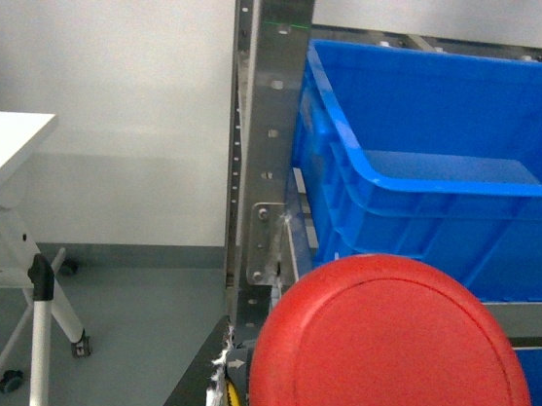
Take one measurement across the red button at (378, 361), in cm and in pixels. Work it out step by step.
Actual size ≈ 4.4 cm
Edges: (253, 361), (517, 361)
Apparent size = 517 − 253 = 264 px
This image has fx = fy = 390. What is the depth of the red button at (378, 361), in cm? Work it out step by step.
Distance = focal length × actual size / apparent size = 390 × 4.4 / 264 = 6.5 cm
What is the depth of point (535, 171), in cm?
63.6
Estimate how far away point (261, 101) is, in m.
0.391
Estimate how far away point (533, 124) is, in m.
0.625
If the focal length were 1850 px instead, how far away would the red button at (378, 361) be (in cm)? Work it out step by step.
Distance = focal length × actual size / apparent size = 1850 × 4.4 / 264 = 30.8 cm
